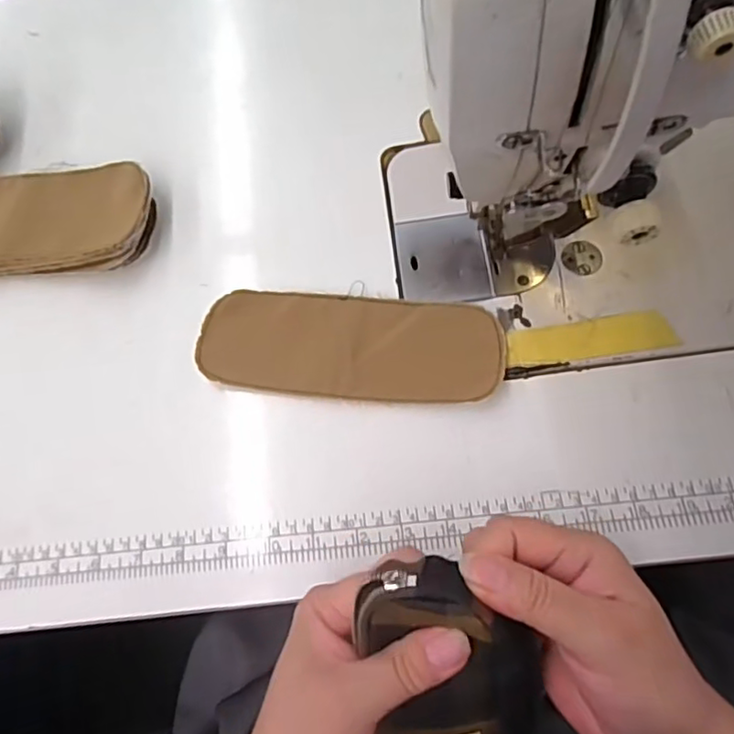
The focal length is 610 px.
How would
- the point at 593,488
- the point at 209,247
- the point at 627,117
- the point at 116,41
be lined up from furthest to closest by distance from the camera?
the point at 116,41 > the point at 209,247 > the point at 593,488 > the point at 627,117

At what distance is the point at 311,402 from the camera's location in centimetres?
37.4

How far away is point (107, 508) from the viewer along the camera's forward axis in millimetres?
366

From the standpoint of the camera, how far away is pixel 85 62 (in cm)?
49.6

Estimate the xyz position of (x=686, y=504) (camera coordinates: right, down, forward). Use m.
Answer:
(0.172, 0.074, 0.336)

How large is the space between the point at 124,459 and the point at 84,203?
187mm

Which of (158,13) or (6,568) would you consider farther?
(158,13)

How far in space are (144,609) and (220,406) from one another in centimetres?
12.2

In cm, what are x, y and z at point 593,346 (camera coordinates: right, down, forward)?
(13.7, -1.3, 37.3)

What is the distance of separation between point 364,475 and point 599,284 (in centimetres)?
18.9

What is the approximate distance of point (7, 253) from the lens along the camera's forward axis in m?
0.423

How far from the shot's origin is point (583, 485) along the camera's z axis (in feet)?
1.132

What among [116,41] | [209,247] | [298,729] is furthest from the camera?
[116,41]

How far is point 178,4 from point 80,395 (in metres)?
0.348

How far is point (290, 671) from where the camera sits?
0.278m

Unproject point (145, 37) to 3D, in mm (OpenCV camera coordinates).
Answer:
(-190, -281, 502)

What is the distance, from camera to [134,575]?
0.354m

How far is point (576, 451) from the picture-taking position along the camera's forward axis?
35.1 cm

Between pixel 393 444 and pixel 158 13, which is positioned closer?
pixel 393 444

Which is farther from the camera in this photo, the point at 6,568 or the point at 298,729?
the point at 6,568

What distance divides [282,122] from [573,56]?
295 mm

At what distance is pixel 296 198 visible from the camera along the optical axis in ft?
1.428

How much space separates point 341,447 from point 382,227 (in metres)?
0.154
